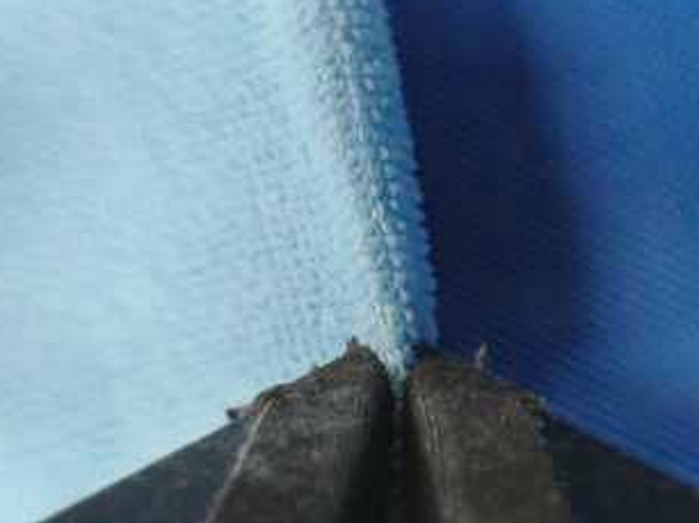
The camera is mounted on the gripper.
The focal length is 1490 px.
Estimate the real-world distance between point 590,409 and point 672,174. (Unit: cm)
From point 590,409 to point 672,174 it is 3.0 centimetres.
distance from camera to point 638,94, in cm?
Relative to the camera, point 638,94 sits at a depth of 17.7 centimetres.
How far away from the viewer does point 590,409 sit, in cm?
Looking through the camera, point 590,409 is about 17.7 centimetres away.
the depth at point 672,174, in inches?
From where the picture was taken, point 672,174 is about 6.9 inches away.
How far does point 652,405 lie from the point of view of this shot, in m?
From the lens, point 652,405 is about 0.174 metres away.
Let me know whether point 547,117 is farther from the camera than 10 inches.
no
